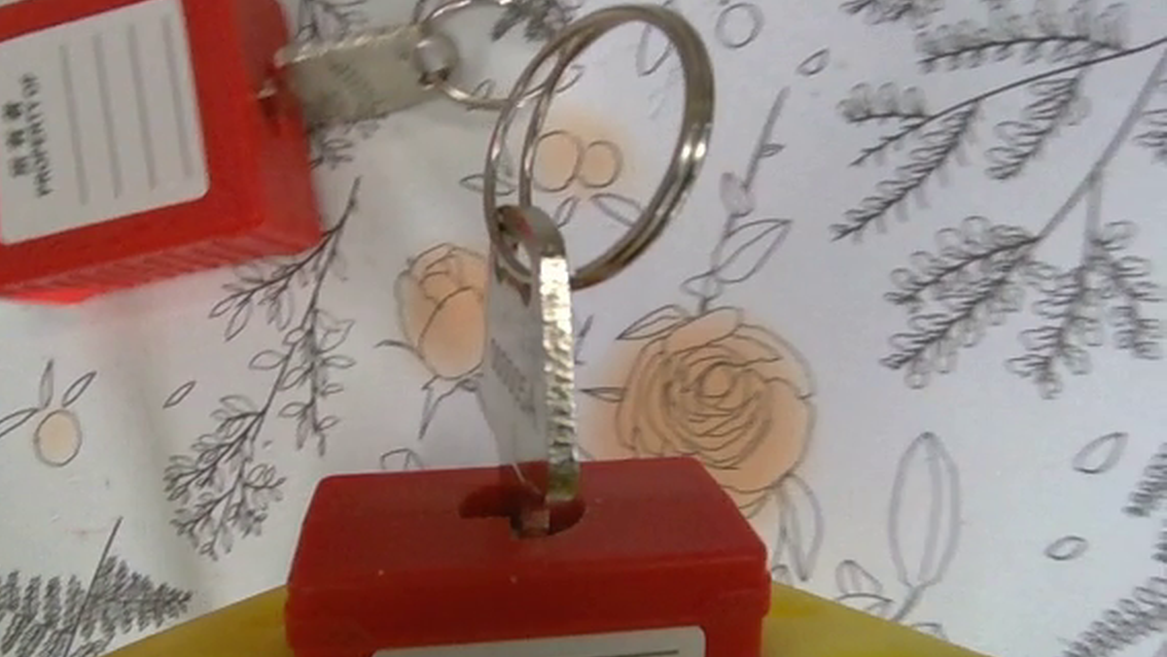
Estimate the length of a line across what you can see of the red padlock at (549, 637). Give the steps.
Physical size ≈ 3.8 cm
Opposite edges: (289, 637), (760, 637)
Size in pixels = 760 − 289 = 471 px
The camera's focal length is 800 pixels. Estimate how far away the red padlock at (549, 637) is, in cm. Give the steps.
Distance from the camera = focal length × physical size / size in pixels = 800 × 3.8 / 471 = 6.5 cm
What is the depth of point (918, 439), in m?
0.107
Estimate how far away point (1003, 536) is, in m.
0.105
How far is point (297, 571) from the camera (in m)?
0.064
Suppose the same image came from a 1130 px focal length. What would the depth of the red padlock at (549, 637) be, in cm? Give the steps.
Distance from the camera = focal length × physical size / size in pixels = 1130 × 3.8 / 471 = 9.1 cm
